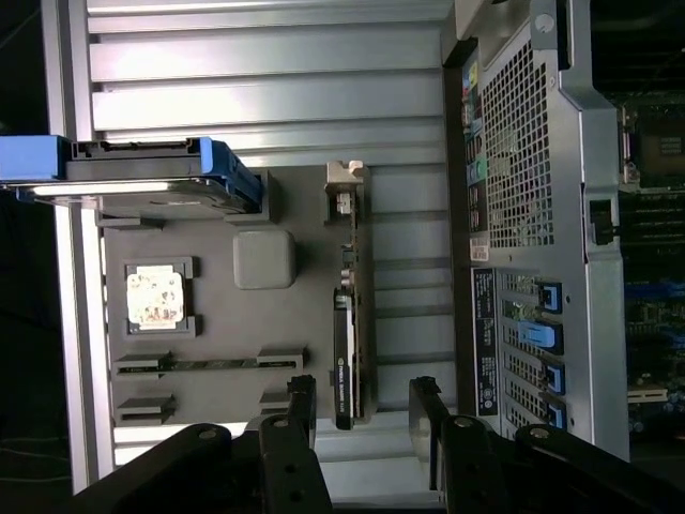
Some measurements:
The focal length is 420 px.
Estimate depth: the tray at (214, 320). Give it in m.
0.343

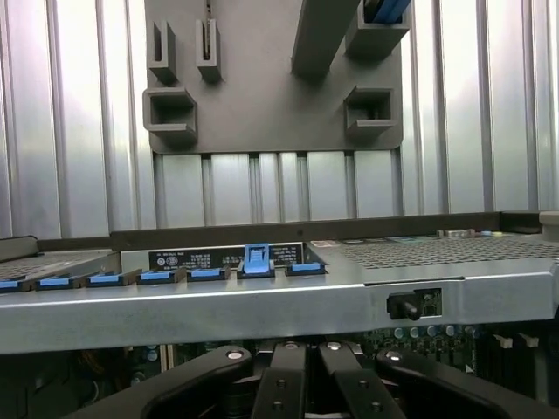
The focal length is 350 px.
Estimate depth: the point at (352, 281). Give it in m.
0.126

